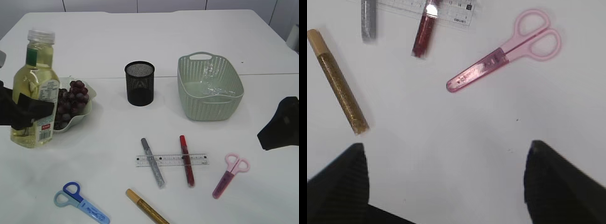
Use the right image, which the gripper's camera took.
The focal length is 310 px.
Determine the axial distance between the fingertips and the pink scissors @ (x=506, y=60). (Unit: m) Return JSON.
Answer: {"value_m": 0.191}
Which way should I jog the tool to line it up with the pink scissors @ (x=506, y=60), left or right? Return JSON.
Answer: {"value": "right"}
